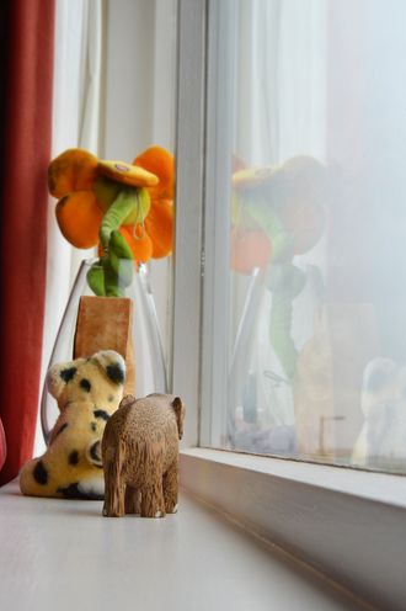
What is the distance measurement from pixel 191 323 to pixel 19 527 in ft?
2.26

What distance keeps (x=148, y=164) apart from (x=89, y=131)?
1.83ft

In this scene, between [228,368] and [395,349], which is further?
[228,368]

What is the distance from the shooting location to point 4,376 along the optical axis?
4.70 feet

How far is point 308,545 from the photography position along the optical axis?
426 millimetres

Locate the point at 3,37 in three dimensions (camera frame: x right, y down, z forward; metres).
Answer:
(-0.41, -0.54, 1.70)

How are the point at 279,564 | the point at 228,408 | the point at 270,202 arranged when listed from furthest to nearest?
1. the point at 228,408
2. the point at 270,202
3. the point at 279,564

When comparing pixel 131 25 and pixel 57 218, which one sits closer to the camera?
pixel 57 218

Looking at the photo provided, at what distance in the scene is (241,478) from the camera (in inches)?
24.2

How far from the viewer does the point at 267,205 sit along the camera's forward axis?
873 mm

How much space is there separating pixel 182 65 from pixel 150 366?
471mm

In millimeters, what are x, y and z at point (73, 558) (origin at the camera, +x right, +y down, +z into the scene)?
(-75, 147, 462)

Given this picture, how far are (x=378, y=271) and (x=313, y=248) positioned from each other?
19 cm

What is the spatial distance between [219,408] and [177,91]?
20.1 inches

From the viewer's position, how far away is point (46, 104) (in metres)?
1.53

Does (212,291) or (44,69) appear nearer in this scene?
(212,291)

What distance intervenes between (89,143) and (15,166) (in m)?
0.45

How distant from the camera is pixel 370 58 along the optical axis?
558mm

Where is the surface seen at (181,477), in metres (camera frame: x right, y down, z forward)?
(-0.03, 0.21, 0.99)

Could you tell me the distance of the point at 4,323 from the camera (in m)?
1.45

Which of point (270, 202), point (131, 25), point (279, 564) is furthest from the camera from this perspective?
point (131, 25)

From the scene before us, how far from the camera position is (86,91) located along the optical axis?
1.88 metres

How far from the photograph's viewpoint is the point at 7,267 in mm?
1470
